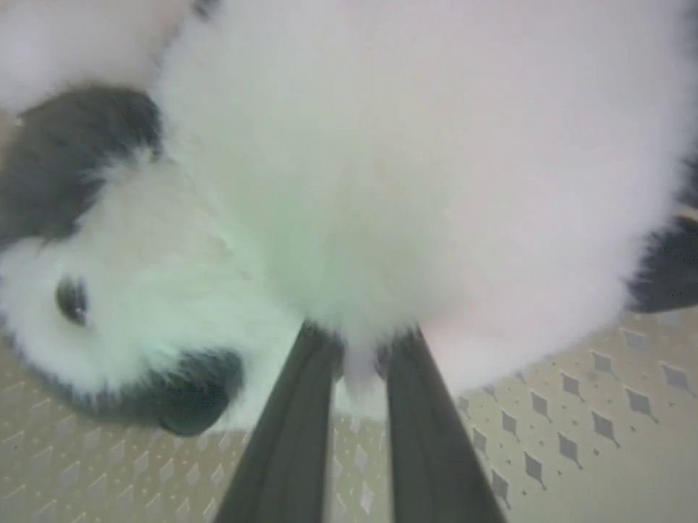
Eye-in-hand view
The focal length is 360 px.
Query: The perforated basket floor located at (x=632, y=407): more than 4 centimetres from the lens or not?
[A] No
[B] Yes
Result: B
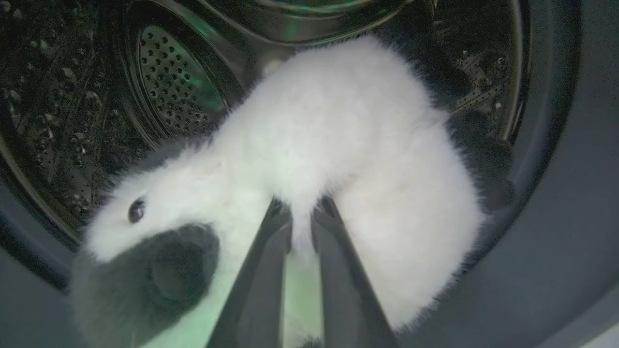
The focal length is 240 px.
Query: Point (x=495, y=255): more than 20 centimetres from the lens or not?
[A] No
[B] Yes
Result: A
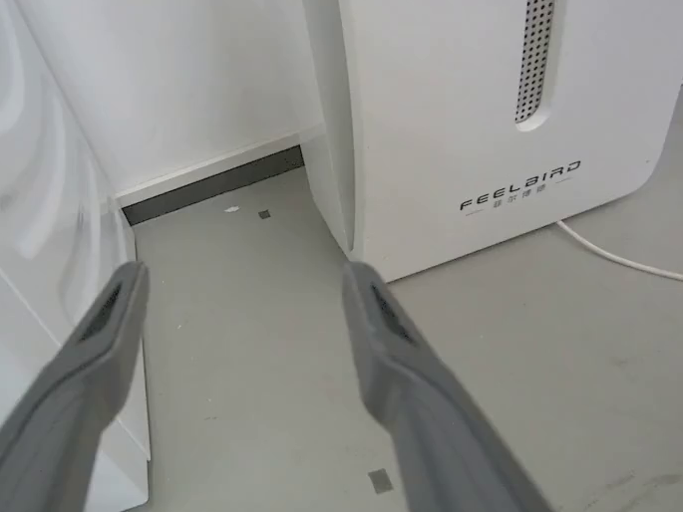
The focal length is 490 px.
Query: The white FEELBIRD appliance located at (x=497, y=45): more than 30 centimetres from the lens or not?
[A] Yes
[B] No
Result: A
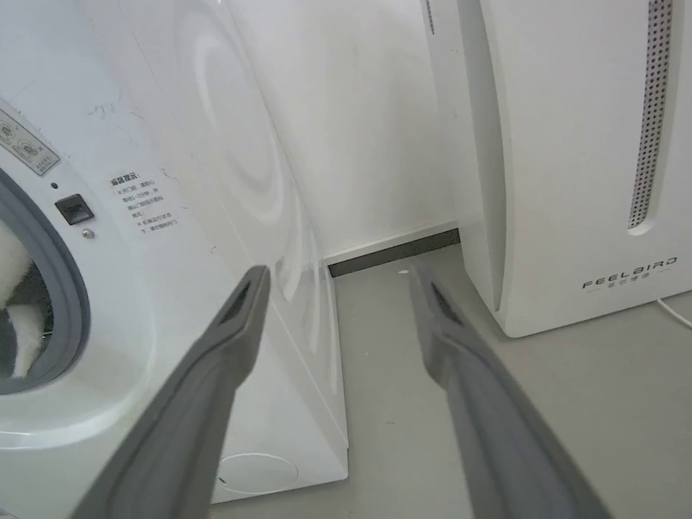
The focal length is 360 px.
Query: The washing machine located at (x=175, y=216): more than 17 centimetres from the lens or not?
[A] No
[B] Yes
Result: B
